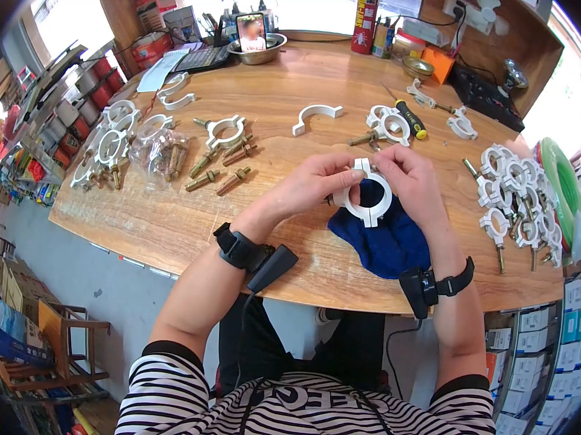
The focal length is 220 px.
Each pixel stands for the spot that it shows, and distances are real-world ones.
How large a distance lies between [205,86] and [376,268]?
0.58m

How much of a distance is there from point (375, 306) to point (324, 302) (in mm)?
71

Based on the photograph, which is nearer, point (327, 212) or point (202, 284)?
point (202, 284)

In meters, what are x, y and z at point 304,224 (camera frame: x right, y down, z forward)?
(0.021, 0.009, 0.322)

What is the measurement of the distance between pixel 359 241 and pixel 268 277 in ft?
0.43

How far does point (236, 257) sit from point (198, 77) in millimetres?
562

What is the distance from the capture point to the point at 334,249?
30.6cm

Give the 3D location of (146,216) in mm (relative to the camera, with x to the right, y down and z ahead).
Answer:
(-260, -2, 342)

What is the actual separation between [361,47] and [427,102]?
0.938 ft

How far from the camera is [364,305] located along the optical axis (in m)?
0.27

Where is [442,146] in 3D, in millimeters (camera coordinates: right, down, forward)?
(324, -154, 381)

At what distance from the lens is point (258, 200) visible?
244mm

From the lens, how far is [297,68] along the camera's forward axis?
0.51m

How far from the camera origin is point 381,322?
0.52 m

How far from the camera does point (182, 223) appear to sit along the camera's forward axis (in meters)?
0.33

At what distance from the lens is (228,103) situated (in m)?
0.45

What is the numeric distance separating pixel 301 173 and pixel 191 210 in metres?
0.21

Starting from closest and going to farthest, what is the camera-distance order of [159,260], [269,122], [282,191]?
1. [282,191]
2. [159,260]
3. [269,122]

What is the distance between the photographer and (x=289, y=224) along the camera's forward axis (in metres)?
0.32

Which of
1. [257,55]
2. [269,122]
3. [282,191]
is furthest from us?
[257,55]

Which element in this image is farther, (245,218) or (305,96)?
(305,96)

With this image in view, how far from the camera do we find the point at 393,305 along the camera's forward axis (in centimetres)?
26.7
